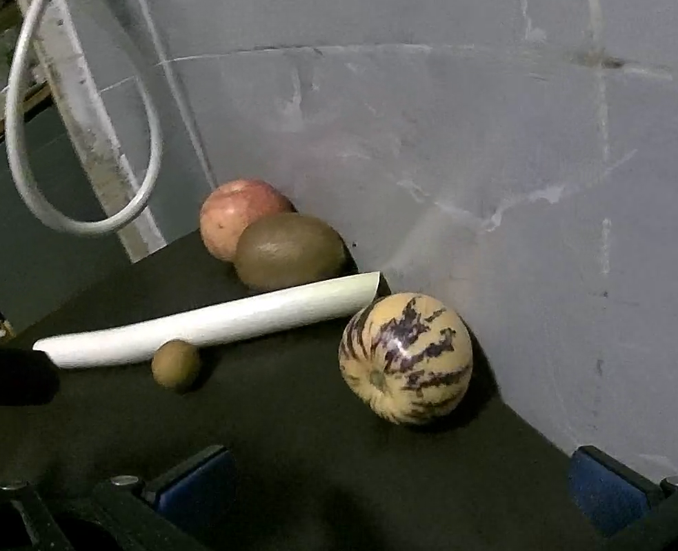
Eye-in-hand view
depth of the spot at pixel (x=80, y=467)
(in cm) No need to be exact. 24
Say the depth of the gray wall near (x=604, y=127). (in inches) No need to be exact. 4
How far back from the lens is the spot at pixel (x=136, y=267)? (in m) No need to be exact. 0.42
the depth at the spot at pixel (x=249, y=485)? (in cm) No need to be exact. 21
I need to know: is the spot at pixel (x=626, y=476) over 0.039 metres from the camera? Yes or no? Yes
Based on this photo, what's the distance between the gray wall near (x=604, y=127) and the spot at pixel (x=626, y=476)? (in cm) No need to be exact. 8
